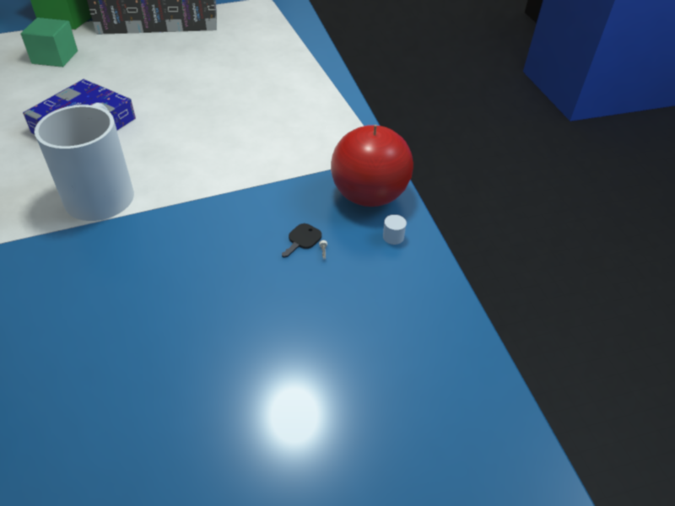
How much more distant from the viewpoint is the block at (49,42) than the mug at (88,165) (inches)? Approximately 8.1 in
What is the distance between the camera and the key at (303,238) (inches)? Approximately 21.6 in
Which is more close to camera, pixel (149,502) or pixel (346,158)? Pixel (149,502)
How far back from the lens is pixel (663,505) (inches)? Approximately 45.6 in
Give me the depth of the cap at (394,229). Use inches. Approximately 21.2 in
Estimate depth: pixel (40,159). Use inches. Approximately 24.4 in
